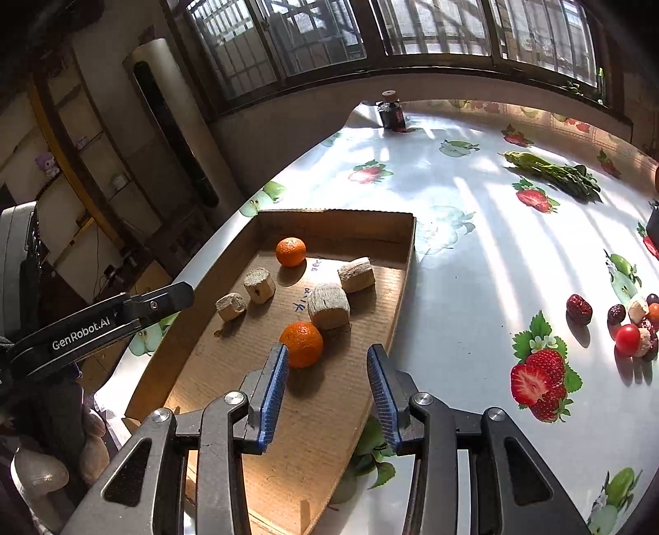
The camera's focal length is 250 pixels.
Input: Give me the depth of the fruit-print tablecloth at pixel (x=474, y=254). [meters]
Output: About 0.22 meters.
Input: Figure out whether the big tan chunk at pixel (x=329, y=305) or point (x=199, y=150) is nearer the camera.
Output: The big tan chunk at pixel (x=329, y=305).
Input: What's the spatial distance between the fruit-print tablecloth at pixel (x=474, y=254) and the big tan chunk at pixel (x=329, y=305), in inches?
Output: About 6 inches.
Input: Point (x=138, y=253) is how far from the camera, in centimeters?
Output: About 144 centimeters.
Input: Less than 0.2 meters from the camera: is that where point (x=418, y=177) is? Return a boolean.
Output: False
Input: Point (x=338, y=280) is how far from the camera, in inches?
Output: About 10 inches.
